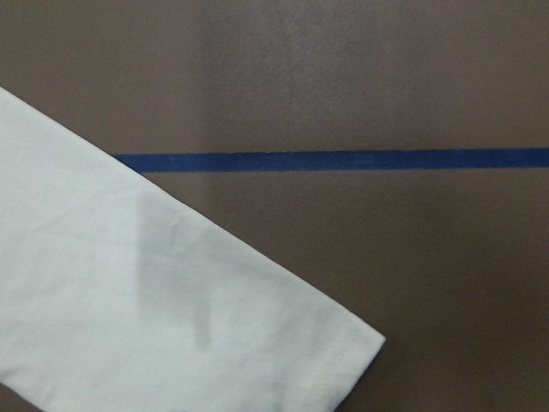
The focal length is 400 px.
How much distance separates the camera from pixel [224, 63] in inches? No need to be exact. Approx. 8 inches.
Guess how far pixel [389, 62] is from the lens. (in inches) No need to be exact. Approx. 8 inches.
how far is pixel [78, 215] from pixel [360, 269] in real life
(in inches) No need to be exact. Approx. 6 inches.
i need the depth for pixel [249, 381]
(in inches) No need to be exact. Approx. 7 inches.
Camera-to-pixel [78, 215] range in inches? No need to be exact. Approx. 8 inches.
